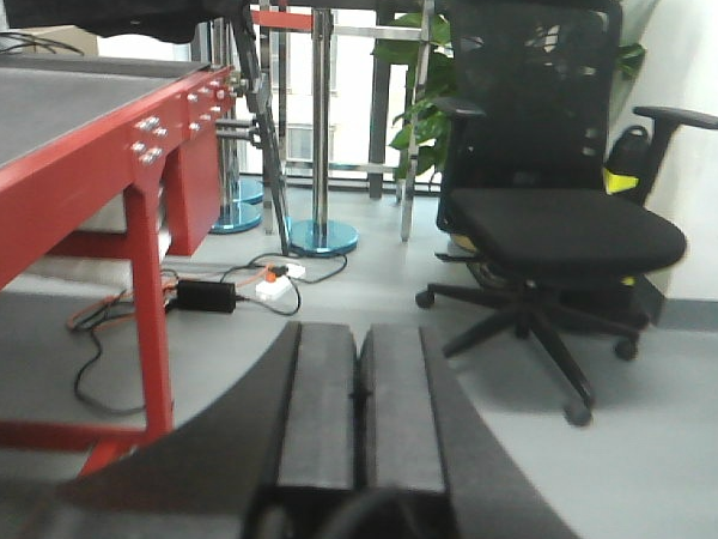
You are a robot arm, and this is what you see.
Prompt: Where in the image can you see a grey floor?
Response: <683, 458>

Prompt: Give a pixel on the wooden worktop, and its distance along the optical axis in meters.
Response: I'd need a view that shows the wooden worktop, and this one doesn't.

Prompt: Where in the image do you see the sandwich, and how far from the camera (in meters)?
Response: I can't tell, because I don't see any sandwich.

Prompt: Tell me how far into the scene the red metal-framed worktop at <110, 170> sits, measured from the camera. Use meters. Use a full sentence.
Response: The picture puts the red metal-framed worktop at <110, 170> at a depth of 0.75 metres.

